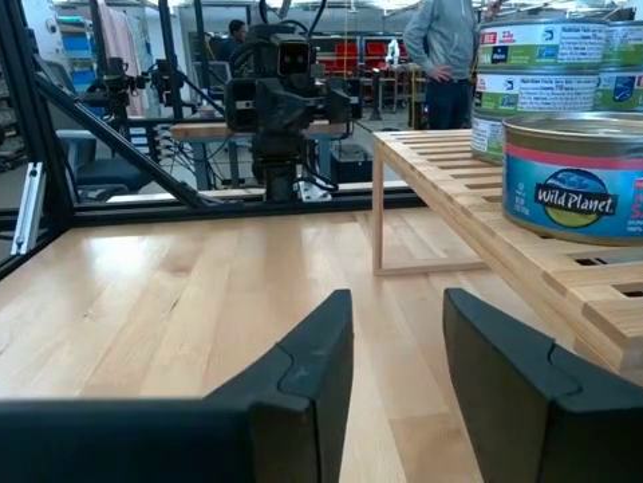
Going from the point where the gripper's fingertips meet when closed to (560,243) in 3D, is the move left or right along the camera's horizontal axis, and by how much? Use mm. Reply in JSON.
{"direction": "right", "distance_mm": 77}

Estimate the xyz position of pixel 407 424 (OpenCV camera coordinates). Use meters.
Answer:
(0.059, 0.123, 0.292)

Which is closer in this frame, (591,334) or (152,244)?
(591,334)

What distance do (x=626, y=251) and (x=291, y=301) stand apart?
32.9 cm

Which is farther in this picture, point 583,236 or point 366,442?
point 366,442

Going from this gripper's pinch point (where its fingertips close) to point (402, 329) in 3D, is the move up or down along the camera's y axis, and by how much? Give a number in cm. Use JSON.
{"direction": "down", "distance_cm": 6.1}

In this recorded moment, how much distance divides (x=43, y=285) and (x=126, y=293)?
106 millimetres

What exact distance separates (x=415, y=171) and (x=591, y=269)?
0.151m

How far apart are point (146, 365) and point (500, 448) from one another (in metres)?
0.344

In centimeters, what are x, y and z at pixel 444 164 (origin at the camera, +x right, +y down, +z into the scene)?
(8.4, -5.3, 29.5)

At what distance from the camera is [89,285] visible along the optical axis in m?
0.503

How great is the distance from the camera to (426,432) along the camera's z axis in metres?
0.285

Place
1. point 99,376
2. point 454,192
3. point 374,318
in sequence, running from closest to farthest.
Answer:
point 454,192 → point 99,376 → point 374,318

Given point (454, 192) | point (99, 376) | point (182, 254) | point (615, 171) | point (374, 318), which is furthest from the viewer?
point (182, 254)

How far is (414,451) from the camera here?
27.1 cm

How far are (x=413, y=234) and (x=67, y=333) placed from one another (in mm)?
413

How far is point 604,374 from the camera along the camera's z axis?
0.061 metres

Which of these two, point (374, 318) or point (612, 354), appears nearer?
point (612, 354)

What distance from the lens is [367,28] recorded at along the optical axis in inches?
139.85

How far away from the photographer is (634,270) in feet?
0.474

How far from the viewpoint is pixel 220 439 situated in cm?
3.7

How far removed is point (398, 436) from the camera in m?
0.283

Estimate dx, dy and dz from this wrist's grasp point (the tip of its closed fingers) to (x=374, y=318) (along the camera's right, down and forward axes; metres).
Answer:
(0.032, 0.055, 0.305)

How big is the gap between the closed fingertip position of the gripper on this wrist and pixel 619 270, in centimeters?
9.3

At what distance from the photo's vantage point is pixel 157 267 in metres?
0.537

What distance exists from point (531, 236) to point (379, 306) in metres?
0.270

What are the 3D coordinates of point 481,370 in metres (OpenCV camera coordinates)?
(0.030, 0.024, 0.079)
